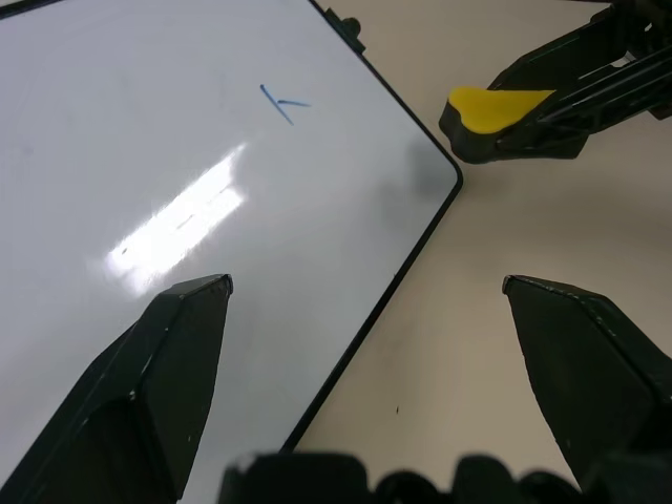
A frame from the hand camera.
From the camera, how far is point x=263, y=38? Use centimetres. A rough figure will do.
20 centimetres
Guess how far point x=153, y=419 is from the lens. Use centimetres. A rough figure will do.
6 centimetres
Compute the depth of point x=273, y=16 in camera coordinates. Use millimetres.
205 millimetres
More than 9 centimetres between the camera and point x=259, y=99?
yes
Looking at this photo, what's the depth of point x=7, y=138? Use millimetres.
133 millimetres
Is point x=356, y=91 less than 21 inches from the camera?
yes
